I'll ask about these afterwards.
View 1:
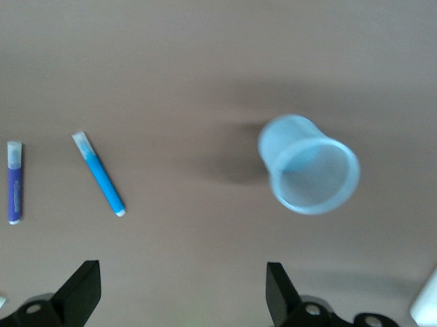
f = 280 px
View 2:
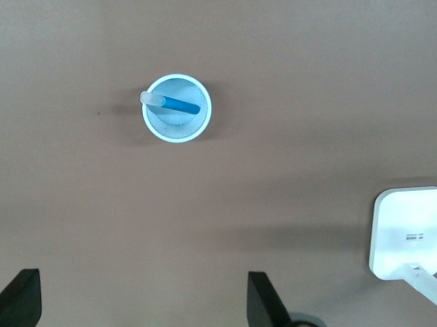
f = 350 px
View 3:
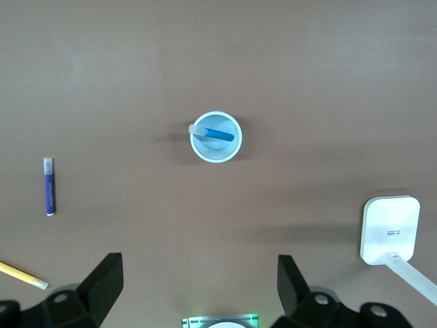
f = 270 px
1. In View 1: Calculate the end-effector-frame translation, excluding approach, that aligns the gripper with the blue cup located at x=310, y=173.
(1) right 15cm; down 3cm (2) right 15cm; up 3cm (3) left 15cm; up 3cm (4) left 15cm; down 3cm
2
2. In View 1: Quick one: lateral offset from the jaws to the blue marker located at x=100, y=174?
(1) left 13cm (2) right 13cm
1
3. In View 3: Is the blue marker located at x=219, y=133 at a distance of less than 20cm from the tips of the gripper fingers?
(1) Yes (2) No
2
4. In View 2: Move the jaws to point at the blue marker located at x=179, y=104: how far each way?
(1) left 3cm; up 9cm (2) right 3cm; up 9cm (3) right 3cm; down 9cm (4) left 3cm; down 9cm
2
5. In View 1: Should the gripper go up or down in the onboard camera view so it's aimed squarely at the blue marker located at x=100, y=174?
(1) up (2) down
1
